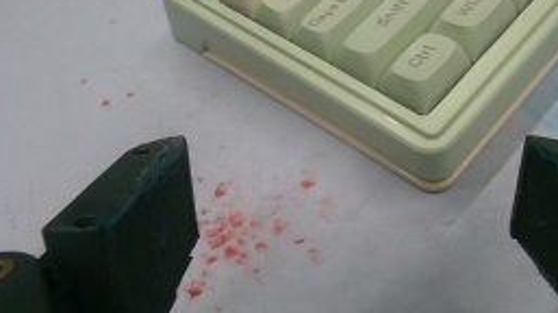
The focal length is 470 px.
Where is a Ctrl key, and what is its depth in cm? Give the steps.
Location: (426, 70)
Edges: (400, 98), (452, 40)
Apparent size = sqrt((452 - 400)^2 + (98 - 40)^2) = 78 px
True size: about 2.2 cm
Depth = focal length * true size / apparent size = 470 * 2.2 / 78 = 13.3 cm
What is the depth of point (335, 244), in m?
0.14
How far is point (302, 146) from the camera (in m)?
0.17
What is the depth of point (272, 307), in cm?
14.0
